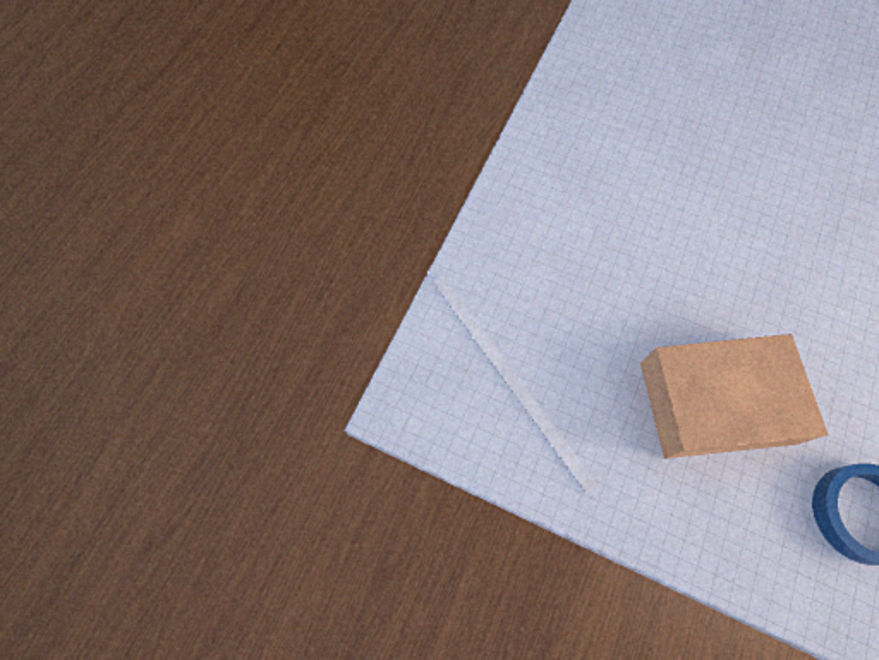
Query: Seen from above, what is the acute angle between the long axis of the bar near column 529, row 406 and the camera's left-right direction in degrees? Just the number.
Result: 57
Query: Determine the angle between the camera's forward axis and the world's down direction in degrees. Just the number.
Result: 22
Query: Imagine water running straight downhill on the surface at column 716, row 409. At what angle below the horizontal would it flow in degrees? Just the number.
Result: 0
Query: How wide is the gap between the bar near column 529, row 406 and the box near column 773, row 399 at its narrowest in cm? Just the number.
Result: 7.9
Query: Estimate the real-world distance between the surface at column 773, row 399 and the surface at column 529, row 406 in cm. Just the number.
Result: 24.6
